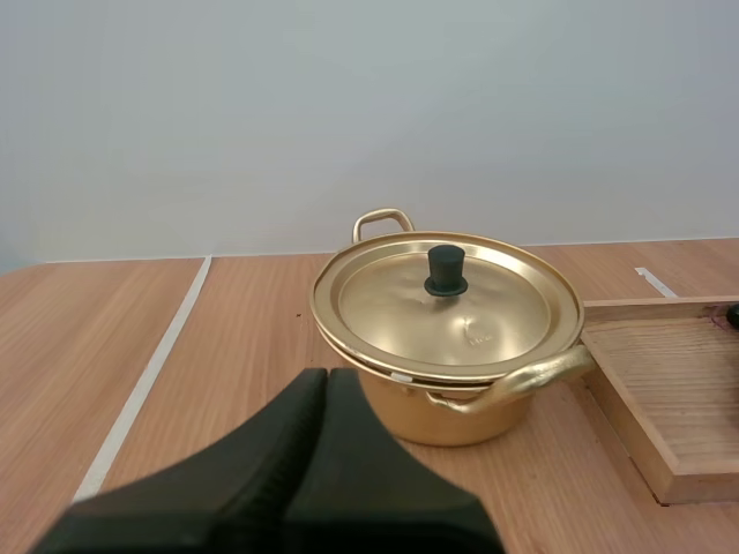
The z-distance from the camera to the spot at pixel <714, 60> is 41.7 cm.
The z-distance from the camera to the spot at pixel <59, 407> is 30.7 cm.
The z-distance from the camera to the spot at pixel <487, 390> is 21.7 cm.
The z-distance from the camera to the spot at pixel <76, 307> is 41.4 cm.
